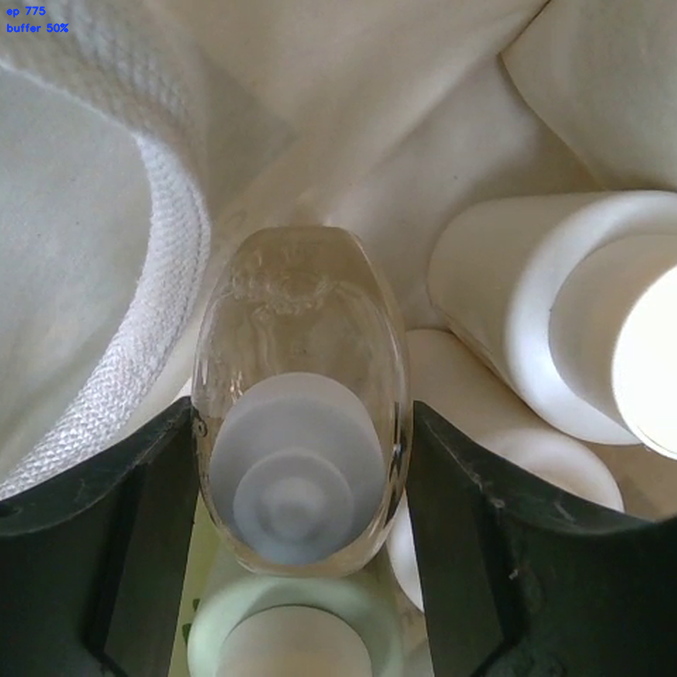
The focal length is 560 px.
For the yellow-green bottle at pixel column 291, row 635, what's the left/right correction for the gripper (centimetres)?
The lateral move that lines the hand up with the yellow-green bottle at pixel column 291, row 635 is 0.3 cm left.
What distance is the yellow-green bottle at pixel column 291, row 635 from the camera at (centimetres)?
The yellow-green bottle at pixel column 291, row 635 sits 14.9 cm from the camera.
